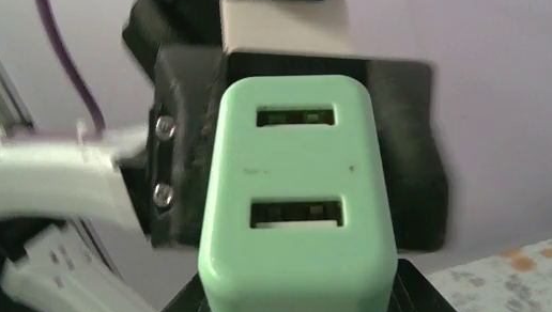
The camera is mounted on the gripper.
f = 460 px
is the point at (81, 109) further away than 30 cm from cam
Yes.

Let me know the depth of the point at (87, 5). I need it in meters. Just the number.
0.619

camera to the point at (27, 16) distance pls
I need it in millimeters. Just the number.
624

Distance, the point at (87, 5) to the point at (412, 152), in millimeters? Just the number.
627

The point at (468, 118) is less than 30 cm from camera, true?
No.

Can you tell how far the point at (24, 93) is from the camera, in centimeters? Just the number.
66.7

